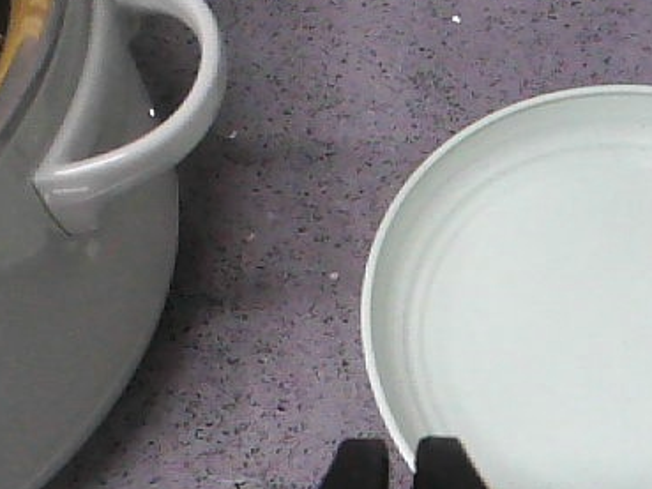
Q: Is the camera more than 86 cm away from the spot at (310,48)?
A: No.
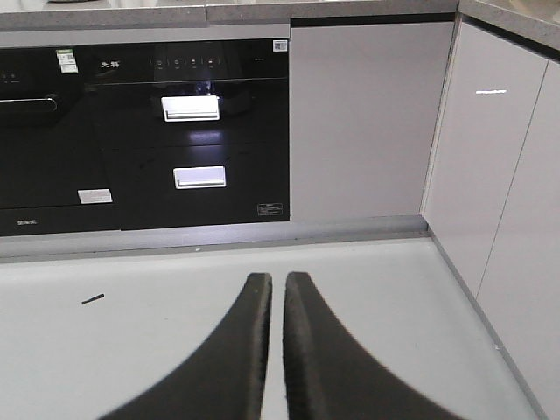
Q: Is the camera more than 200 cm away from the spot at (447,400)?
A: No.
